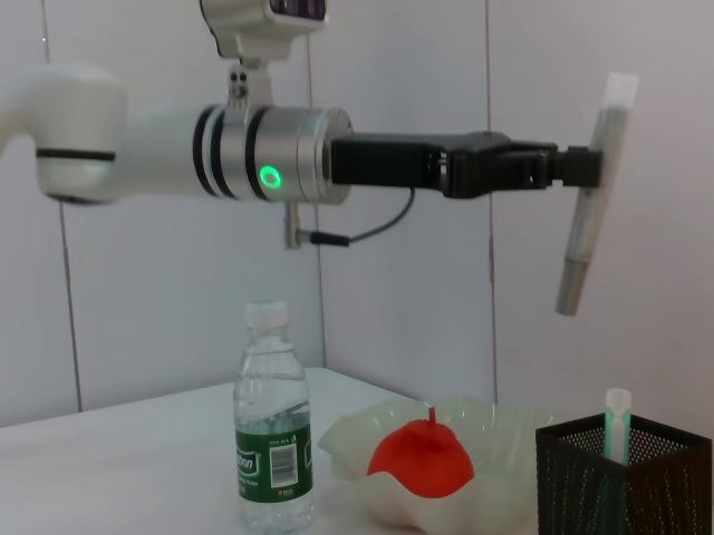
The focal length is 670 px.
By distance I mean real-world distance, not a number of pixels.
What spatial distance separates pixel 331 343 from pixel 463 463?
55.8cm

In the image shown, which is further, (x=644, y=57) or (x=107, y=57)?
(x=107, y=57)

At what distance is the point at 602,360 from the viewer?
62.4 cm

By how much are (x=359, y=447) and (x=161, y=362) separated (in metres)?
0.46

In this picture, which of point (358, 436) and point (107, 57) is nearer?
point (358, 436)

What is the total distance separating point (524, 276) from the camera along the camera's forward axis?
2.288 feet

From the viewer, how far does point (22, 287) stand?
34.02 inches

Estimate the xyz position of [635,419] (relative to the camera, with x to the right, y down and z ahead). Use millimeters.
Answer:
(175, 98, 440)

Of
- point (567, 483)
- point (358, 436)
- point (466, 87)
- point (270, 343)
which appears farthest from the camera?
point (466, 87)

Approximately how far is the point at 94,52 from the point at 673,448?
0.81m

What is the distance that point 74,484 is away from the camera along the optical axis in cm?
65.5

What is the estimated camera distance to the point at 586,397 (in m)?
0.64

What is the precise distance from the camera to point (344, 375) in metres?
1.05

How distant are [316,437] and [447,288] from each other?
0.763ft

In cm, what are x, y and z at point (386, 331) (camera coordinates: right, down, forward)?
(3.0, 8.7, 93.6)

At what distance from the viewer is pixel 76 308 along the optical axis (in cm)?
90.1

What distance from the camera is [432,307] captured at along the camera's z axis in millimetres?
840
